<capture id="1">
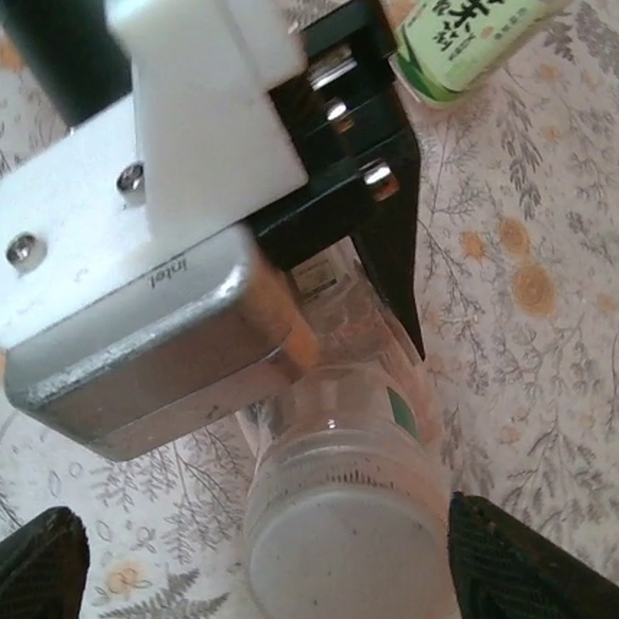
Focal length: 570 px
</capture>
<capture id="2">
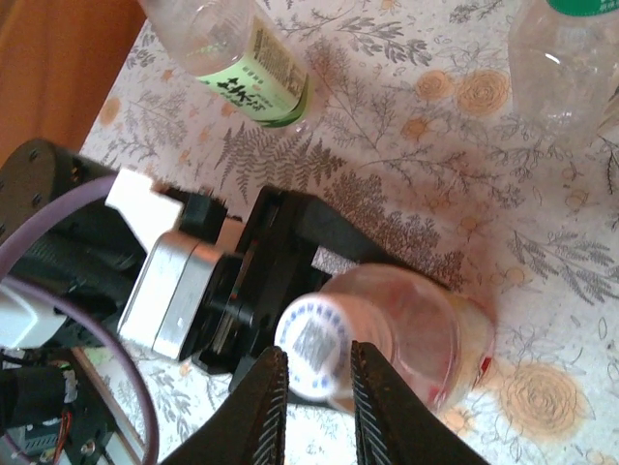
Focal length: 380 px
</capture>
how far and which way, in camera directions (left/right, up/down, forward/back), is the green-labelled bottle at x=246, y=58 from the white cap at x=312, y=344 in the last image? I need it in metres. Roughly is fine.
0.04 metres to the left, 0.15 metres up and 0.15 metres forward
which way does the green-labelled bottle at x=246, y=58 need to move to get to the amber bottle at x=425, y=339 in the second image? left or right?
Right
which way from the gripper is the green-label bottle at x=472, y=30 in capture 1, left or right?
Right
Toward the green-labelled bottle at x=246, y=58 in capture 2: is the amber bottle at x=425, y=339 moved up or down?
Up
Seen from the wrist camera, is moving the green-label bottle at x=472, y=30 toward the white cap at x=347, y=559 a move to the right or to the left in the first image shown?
Left
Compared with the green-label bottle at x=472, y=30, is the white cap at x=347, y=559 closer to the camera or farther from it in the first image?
Closer
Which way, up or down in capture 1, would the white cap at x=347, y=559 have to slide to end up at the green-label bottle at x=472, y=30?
Up
